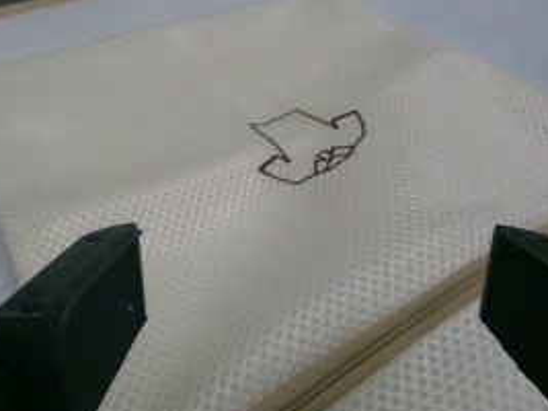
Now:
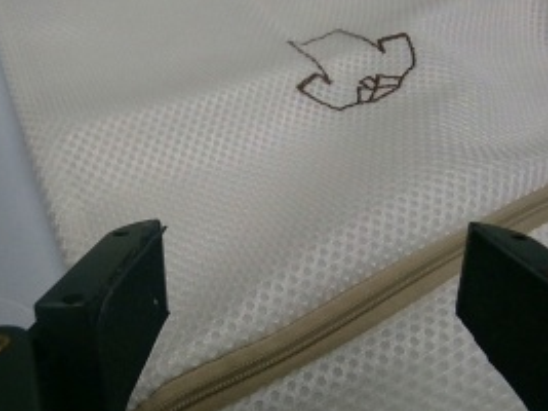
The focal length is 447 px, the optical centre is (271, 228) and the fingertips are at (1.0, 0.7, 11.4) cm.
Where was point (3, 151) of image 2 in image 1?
out of view
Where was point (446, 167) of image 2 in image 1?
[403, 234]
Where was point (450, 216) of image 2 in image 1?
[411, 281]
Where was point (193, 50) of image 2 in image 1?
[162, 138]
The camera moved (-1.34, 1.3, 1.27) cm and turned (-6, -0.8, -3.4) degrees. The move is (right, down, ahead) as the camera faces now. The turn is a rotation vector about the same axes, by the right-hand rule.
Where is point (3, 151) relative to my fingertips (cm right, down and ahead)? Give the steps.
Same point in image 1: out of view, so can't triangulate
Depth: about 19.6 cm
Right of the camera: about -11.9 cm
Down from the camera: about -3.4 cm
Offset = (right, down, depth) - fingertips = (-11.9, -3.4, 19.6) - (1.0, 0.7, 11.4) = (-12.9, -4.1, 8.2) cm
Would closing now pinch that exact spot? no
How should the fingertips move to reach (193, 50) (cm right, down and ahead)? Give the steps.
Same point in image 1: (162, 138)
Lens distortion: small
Corrected for the turn = (162, 138) rotated by (6, 0.8, 3.4) degrees = (173, 82)
Disparity in y = 82 - 50 = 32 px
Pixels from centre = 82 - 228 = -146 px
Depth = (focal length * move down - pixels from centre * move ahead) / disparity = (447 * 1.3 - (-146) * 1.27) / 32 = (581.1 - (-185.42)) / 32 = 766.52 / 32 = 24.0 cm
Right of the camera = (x - centre x) * depth / focal length = (193 - 271) * 24.0 / 447 = -4.2 cm
Down from the camera = (y - centre y) * depth / focal length = (50 - 228) * 24.0 / 447 = -9.6 cm
Offset = (right, down, depth) - fingertips = (-4.2, -9.6, 24.0) - (1.0, 0.7, 11.4) = (-5.2, -10.3, 12.6) cm
Would closing now pinch that exact spot? no
